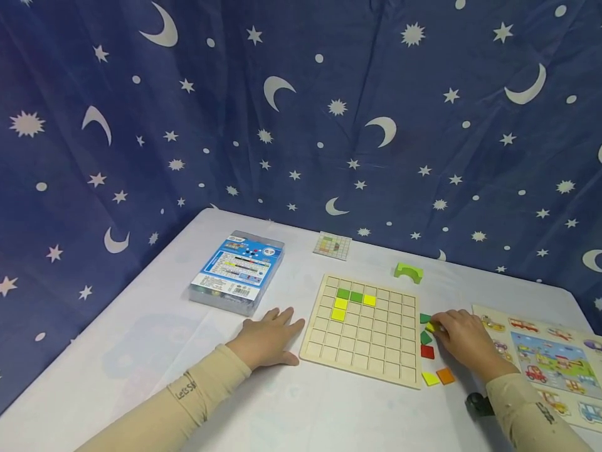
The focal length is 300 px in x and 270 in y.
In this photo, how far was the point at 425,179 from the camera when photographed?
62.4cm

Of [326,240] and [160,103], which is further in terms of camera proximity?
[326,240]

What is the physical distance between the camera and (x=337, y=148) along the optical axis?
61.1 cm

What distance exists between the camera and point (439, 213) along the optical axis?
688 mm

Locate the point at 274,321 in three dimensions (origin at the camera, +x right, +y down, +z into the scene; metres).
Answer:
(-0.046, 0.185, 0.526)

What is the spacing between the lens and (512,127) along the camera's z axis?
0.522 metres

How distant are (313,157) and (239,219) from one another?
0.995 feet

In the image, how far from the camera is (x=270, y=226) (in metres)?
0.810

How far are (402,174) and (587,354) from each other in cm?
57.1

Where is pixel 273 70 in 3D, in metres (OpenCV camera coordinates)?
(-0.048, -0.300, 0.530)

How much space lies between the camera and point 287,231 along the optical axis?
80.0 centimetres

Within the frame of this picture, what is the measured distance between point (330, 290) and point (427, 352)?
234 millimetres

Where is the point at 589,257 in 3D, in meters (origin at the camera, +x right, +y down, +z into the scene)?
(0.684, 0.084, 0.659)

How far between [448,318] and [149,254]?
641 millimetres

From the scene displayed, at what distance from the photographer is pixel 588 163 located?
1.748 ft

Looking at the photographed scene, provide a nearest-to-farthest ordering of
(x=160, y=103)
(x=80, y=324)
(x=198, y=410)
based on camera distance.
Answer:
(x=198, y=410) → (x=80, y=324) → (x=160, y=103)

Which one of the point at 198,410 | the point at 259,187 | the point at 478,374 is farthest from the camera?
the point at 259,187

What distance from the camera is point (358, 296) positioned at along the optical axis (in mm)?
647

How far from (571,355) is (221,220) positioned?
86.8 centimetres

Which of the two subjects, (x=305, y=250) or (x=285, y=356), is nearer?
(x=285, y=356)

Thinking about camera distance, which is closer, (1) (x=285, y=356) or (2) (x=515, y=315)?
(1) (x=285, y=356)

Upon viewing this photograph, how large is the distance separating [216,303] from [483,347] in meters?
0.483

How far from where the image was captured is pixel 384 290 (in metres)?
0.669
